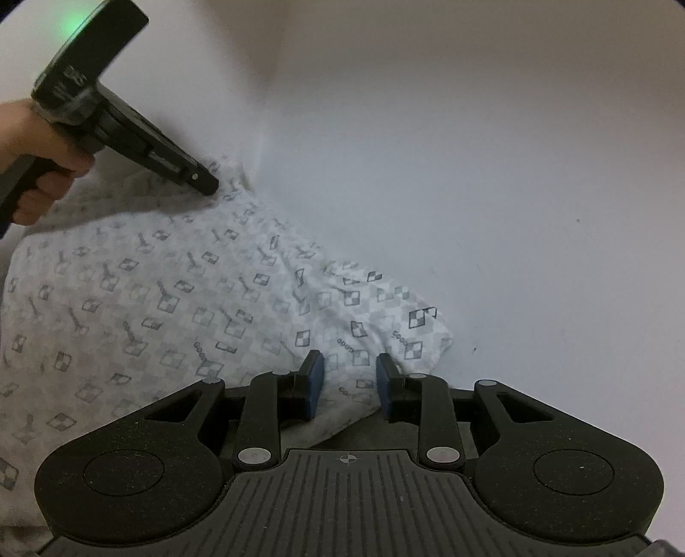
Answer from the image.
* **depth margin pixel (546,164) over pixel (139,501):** 66 mm.
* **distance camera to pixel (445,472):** 49 mm.
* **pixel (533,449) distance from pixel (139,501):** 72 mm.
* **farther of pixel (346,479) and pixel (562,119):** Pixel (562,119).
